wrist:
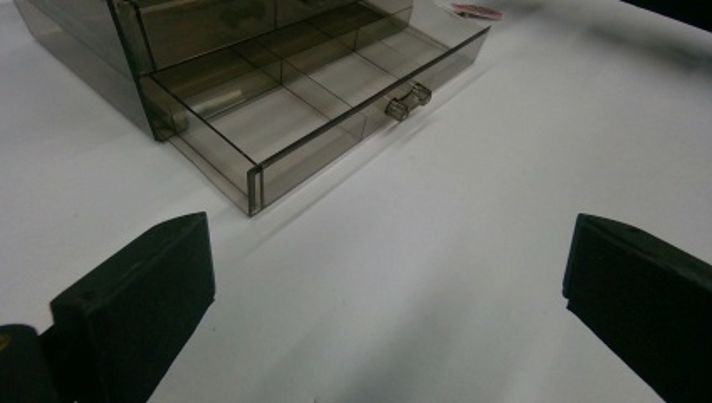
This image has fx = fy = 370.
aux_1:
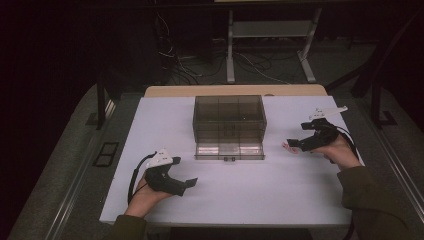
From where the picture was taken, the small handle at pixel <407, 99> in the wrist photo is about 21.6 cm away.
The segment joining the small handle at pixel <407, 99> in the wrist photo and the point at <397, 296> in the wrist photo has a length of 11.8 cm.
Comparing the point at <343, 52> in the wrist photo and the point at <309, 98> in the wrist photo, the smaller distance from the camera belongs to the point at <309, 98> in the wrist photo.
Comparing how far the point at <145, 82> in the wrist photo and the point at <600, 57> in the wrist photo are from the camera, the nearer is the point at <145, 82> in the wrist photo.
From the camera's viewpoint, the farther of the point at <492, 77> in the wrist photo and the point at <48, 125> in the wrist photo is the point at <492, 77> in the wrist photo.
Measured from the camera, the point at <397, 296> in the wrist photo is 15.6 cm away.
